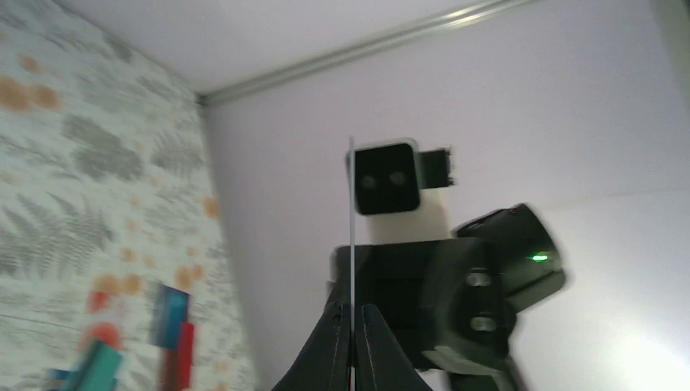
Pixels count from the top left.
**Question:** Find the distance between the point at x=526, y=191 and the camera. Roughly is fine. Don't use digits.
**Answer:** Seventy centimetres.

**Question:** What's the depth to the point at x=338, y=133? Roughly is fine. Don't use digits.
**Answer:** Seventy-seven centimetres.

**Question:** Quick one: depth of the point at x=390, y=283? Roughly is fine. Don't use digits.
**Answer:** Twenty centimetres.

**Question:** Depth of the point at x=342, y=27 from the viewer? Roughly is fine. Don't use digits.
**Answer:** Sixty-eight centimetres.

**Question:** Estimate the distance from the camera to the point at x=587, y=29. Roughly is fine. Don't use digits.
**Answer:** Sixty-nine centimetres.

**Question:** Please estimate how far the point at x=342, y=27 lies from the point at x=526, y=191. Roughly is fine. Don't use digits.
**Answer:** Forty-eight centimetres.

